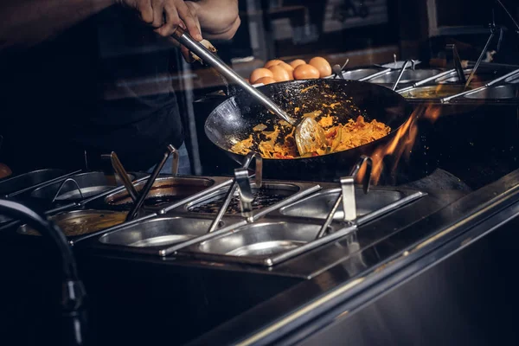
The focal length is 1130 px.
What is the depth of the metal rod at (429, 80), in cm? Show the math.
Opposite edges: (398, 92), (454, 69)
Physical size ≈ 10.1 cm
Size in pixels = √((454 − 398)² + (92 − 69)²) = 61 px
Depth = focal length × physical size ÷ size in pixels = 1130 × 10.1 ÷ 61 = 187.1 cm
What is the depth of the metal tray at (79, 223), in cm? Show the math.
Opposite edges: (19, 232), (126, 214)
Physical size ≈ 12.6 cm
Size in pixels = √((126 − 19)² + (232 − 214)²) = 109 px
Depth = focal length × physical size ÷ size in pixels = 1130 × 12.6 ÷ 109 = 130.6 cm
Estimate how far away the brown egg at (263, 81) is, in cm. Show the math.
Opposite edges: (254, 83), (274, 78)
Physical size ≈ 3.6 cm
Size in pixels = √((274 − 254)² + (83 − 78)²) = 21 px
Depth = focal length × physical size ÷ size in pixels = 1130 × 3.6 ÷ 21 = 193.7 cm
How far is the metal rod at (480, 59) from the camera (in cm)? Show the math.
Opposite edges: (494, 24), (465, 88)
Physical size ≈ 11.3 cm
Size in pixels = √((494 − 465)² + (88 − 24)²) = 70 px
Depth = focal length × physical size ÷ size in pixels = 1130 × 11.3 ÷ 70 = 182.4 cm
